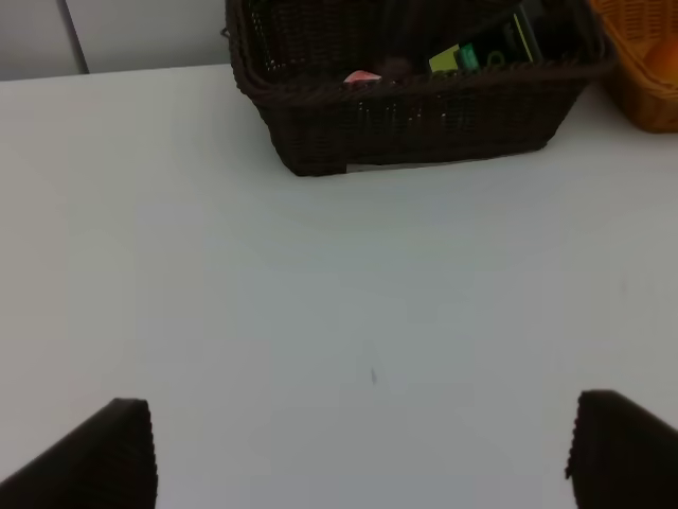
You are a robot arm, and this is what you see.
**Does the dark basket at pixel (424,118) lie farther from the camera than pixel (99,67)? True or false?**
false

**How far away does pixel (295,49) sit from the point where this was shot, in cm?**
61 cm

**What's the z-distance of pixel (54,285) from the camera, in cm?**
47 cm

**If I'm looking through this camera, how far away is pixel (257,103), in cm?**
48 cm

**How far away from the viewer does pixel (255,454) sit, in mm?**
386 mm

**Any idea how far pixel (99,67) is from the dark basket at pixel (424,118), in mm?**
357 mm

